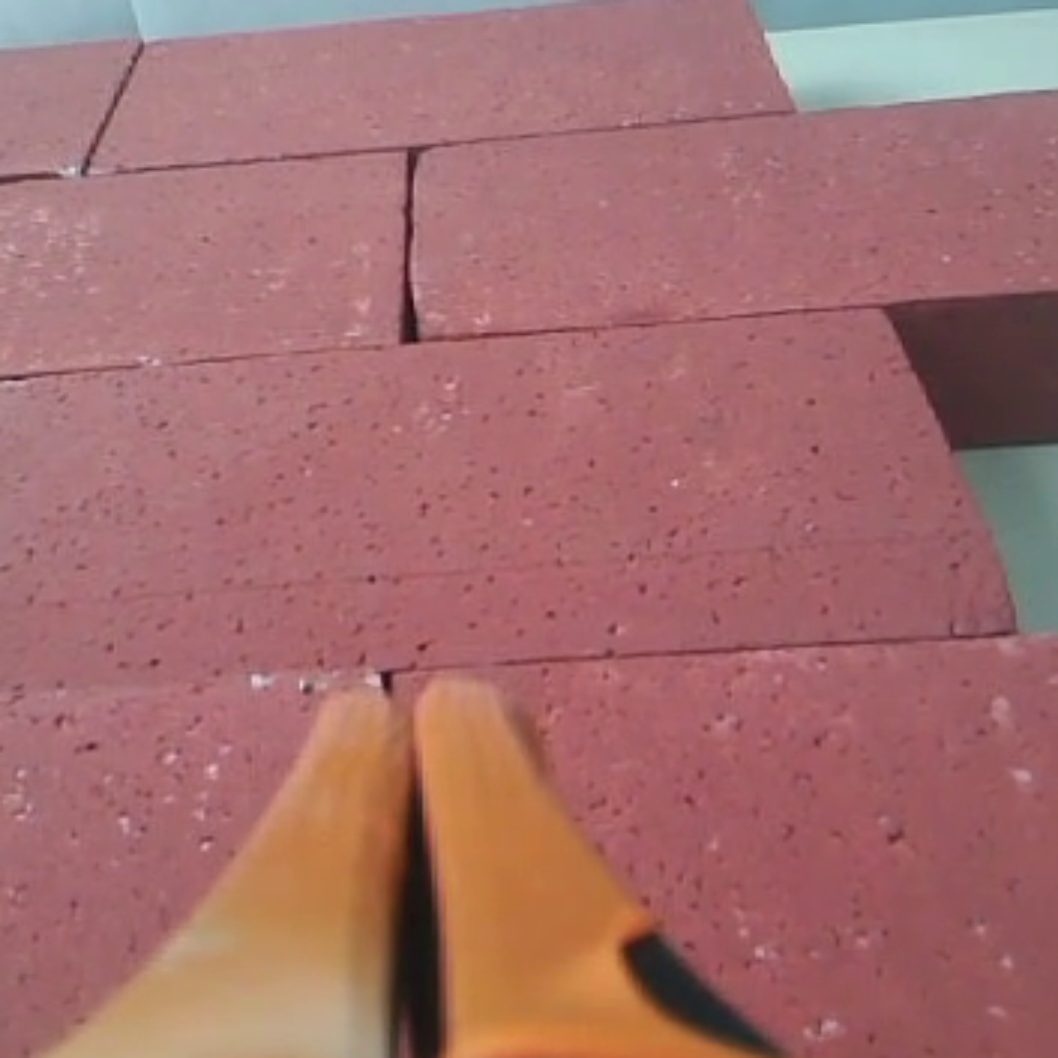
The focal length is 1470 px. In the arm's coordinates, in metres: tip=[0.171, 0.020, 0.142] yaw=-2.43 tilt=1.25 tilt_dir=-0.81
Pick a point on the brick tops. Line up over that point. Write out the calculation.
Brick tops: pixel (436, 484)
Spot straight below the gripper: below the picture
Gap right in the picture ≈ -0.013 m
Gap up in the picture ≈ 0.179 m
Picture right, in the arm's axes = (cos(yaw), sin(yaw)) = (cos(-2.43), sin(-2.43)) = (-0.757, -0.653)
Picture up, in the arm's axes = (-sin(yaw), cos(yaw)) = (0.653, -0.757)
Move = gap right * picture right + gap up * picture up = -0.013 * (-0.757, -0.653) + 0.179 * (0.653, -0.757) = (0.127, -0.127) m
New position = tip + move = (0.171, 0.020) + (0.127, -0.127) = (0.298, -0.107) m
Length of the move = sqrt(0.127^2 + (-0.127)^2) = 0.180 m
Lined up to begin with (within 0.02 m)? 0.180 >= 0.02, so no
